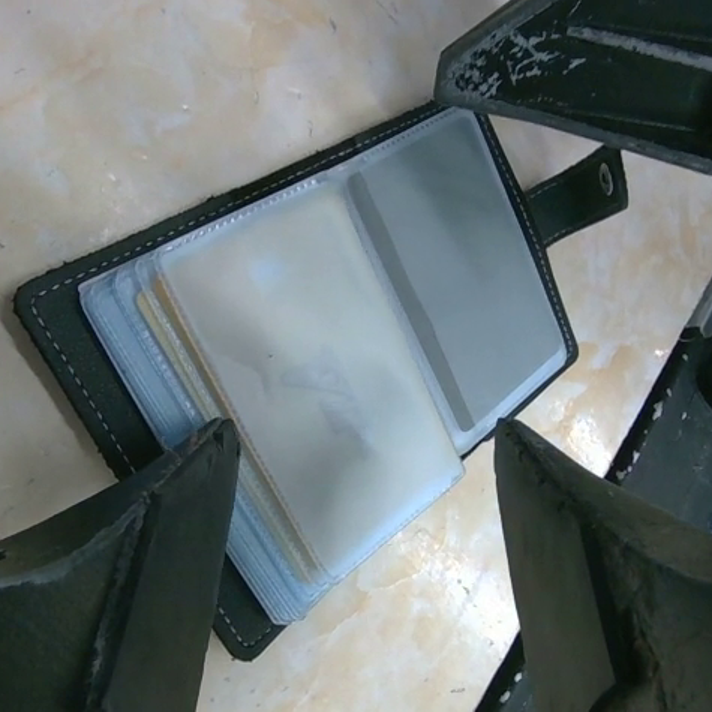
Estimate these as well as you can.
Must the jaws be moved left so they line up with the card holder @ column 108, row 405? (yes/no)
yes

